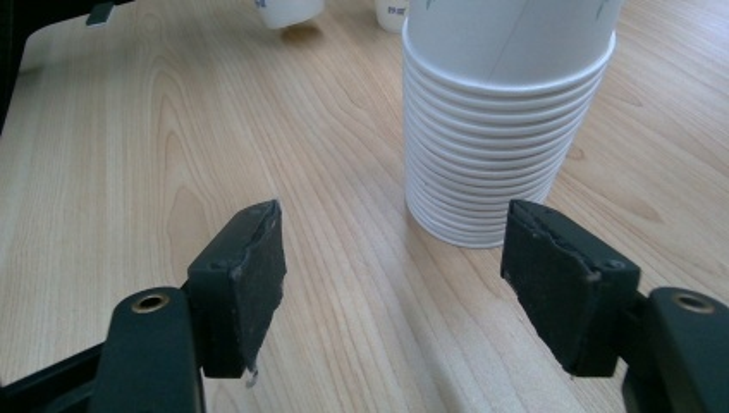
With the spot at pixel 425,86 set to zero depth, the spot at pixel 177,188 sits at 0.104 m.
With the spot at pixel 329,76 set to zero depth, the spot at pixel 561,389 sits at -0.144 m.
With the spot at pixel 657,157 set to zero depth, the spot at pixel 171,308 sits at -0.145 m.
